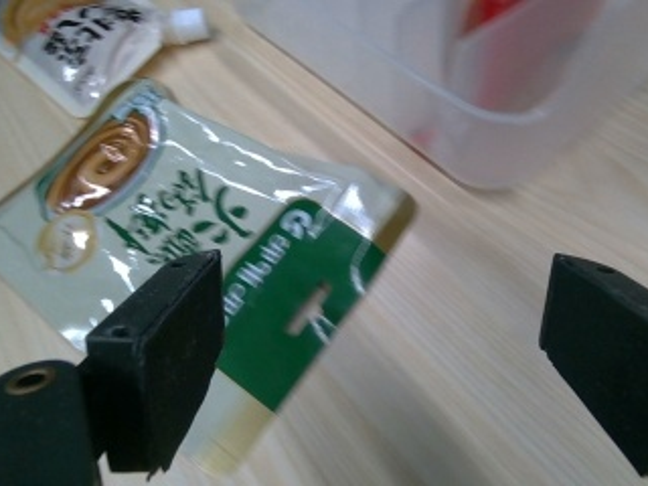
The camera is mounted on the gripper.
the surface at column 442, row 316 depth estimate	0.16 m
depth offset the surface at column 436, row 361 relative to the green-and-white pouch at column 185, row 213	-0.04 m
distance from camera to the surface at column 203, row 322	0.08 m
